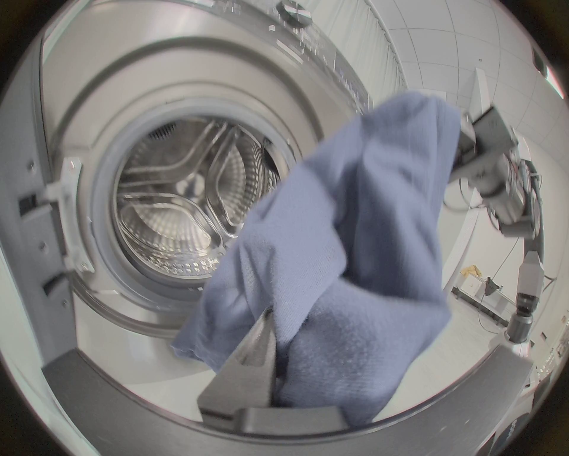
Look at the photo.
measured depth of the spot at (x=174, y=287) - 9.5 in
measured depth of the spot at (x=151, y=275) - 8.4 in
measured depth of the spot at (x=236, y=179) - 20.7 in
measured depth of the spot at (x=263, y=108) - 6.9 in
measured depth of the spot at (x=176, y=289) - 9.6 in
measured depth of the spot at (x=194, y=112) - 4.9 in
